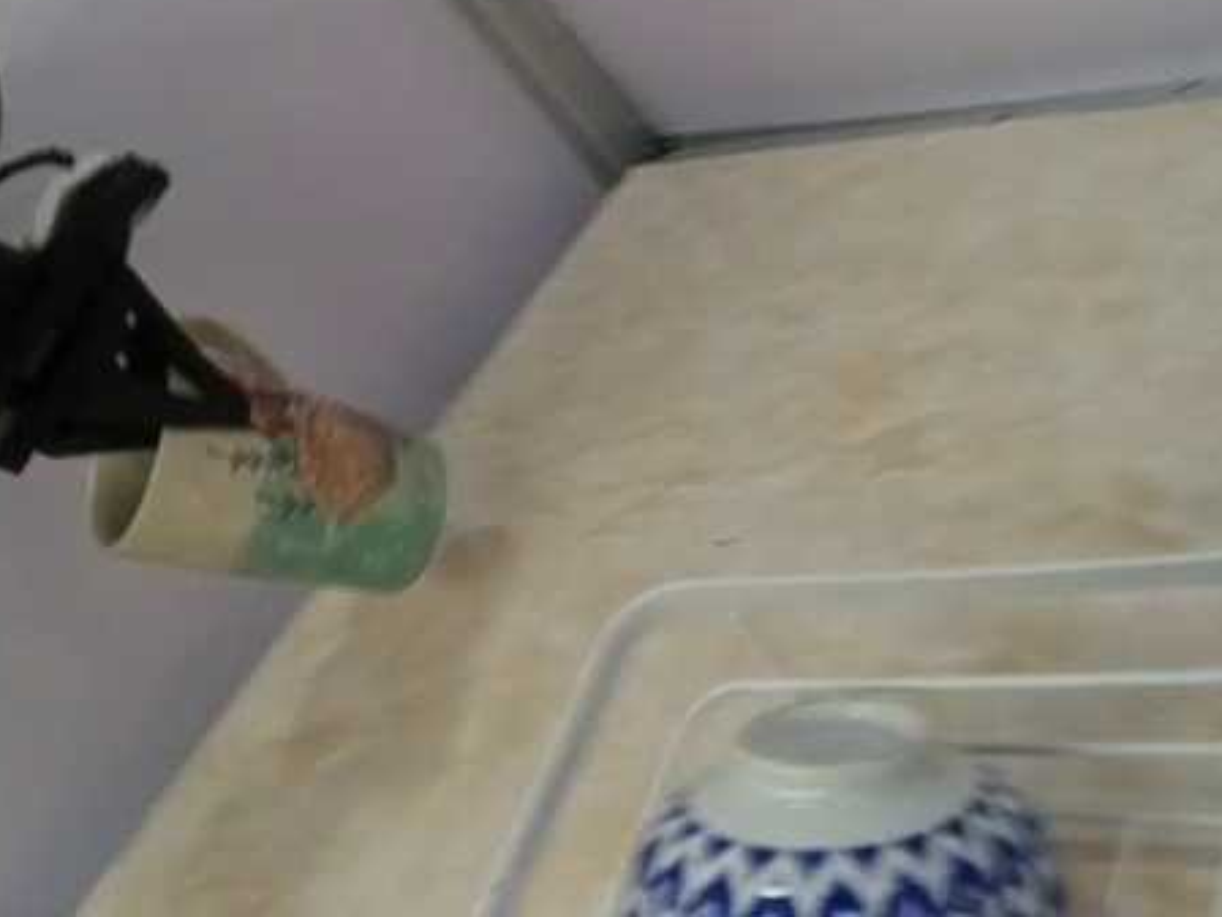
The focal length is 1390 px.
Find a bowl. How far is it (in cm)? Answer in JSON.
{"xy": [834, 809], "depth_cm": 28.7}
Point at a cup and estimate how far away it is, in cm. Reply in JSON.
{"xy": [322, 496], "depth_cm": 56.3}
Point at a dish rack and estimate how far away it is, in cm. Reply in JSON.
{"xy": [1209, 714], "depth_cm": 36.7}
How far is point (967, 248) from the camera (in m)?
0.598
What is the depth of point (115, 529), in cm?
54.7
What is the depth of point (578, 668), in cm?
55.9
